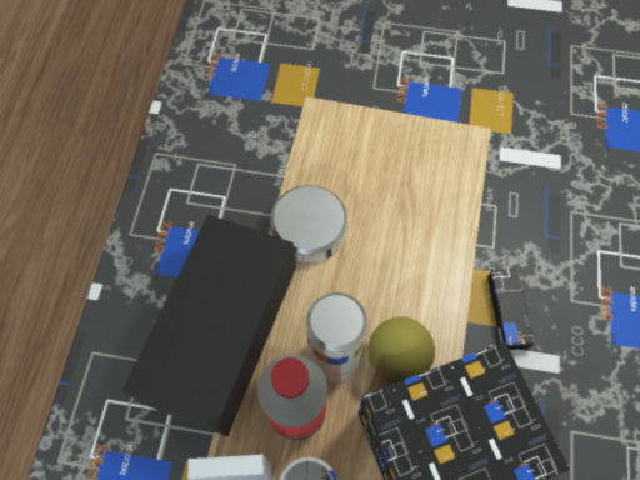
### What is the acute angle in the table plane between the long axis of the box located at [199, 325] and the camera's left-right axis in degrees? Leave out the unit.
70

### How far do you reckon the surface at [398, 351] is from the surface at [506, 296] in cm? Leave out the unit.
15

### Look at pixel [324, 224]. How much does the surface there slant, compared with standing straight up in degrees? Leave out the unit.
90

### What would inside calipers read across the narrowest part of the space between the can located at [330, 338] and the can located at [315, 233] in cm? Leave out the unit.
8

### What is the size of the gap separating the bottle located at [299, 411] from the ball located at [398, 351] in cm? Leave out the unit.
5

